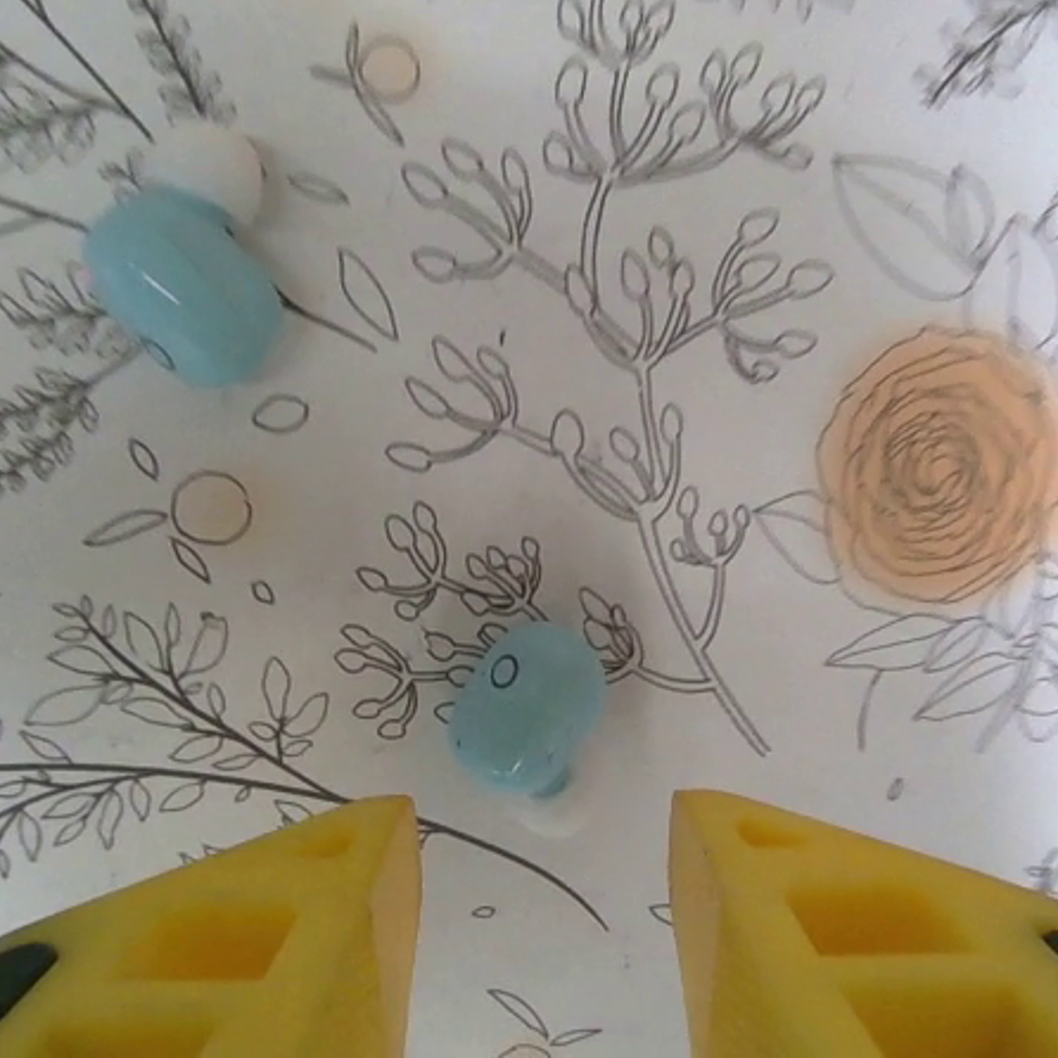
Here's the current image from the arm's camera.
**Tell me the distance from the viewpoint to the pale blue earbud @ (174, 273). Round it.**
4 inches

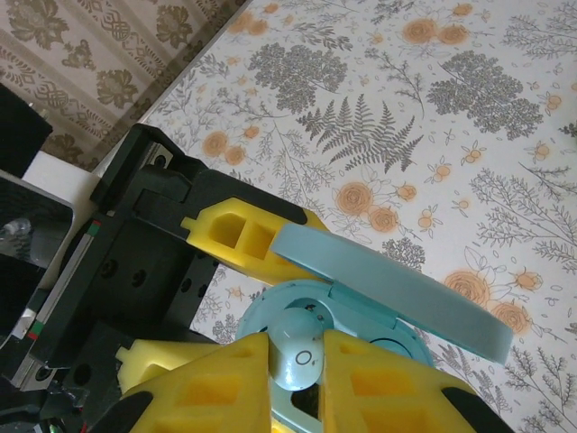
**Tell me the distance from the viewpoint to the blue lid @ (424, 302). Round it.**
3 inches

